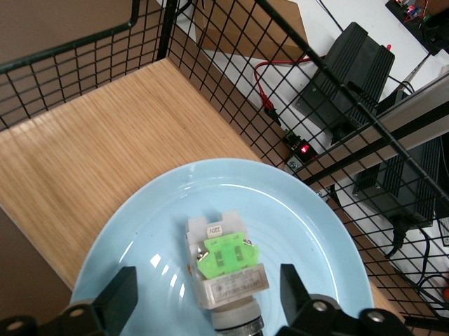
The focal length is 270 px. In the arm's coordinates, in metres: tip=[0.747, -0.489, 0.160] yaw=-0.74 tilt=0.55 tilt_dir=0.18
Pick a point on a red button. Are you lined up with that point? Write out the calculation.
Red button: at (228, 269)
Where the gripper would land: (209, 273)
Gap right in the picture ~ 0.004 m
Gap up in the picture ~ 0.002 m
Picture right, in the arm's axes = (cos(yaw), sin(yaw)) = (cos(-0.74), sin(-0.74)) = (0.738, -0.674)
Picture up, in the arm's axes = (-sin(yaw), cos(yaw)) = (0.674, 0.738)
Move = gap right * picture right + gap up * picture up = 0.004 * (0.738, -0.674) + 0.002 * (0.674, 0.738) = (0.004, -0.001) m
Goal = tip + move = (0.747, -0.489) + (0.004, -0.001) = (0.751, -0.490) m
Distance to move = sqrt(0.004**2 + (-0.001)**2) = 0.004 m
Lined up (within 0.02 m)? 0.004 < 0.02, so yes
